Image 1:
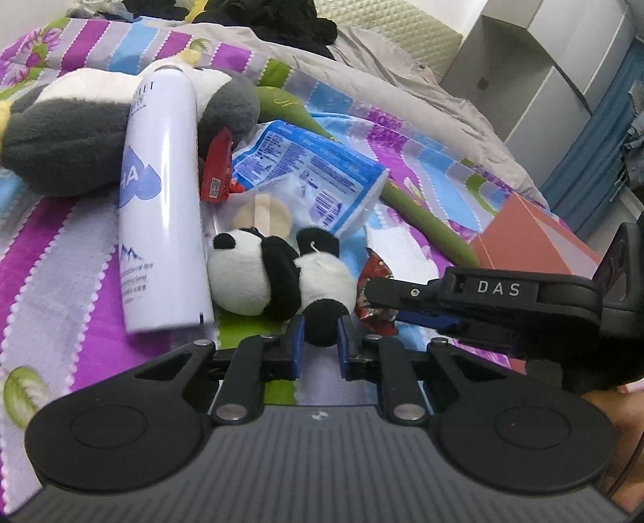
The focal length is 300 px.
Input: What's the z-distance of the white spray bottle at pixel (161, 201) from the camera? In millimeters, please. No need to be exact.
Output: 166
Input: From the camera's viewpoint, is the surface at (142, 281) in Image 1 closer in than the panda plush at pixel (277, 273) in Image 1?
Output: Yep.
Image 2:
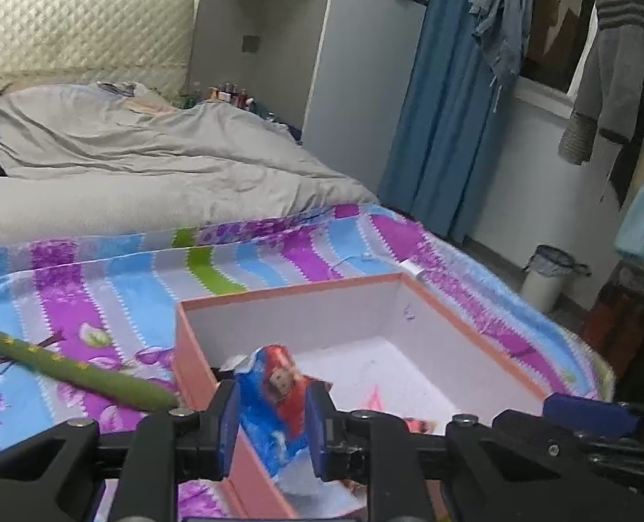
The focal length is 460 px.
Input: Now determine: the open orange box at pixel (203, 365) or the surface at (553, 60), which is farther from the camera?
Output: surface at (553, 60)
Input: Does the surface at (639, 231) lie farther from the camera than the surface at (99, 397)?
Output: Yep.
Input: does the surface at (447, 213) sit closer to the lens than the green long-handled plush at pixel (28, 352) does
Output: Nope.
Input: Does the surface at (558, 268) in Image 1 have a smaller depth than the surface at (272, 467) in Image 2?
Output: Yep.
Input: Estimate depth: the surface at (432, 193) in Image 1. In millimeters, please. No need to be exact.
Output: 500
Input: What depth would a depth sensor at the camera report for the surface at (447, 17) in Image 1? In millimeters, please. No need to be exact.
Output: 1417
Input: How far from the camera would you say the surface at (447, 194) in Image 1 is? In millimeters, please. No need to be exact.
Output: 519
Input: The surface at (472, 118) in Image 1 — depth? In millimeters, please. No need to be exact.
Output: 1058
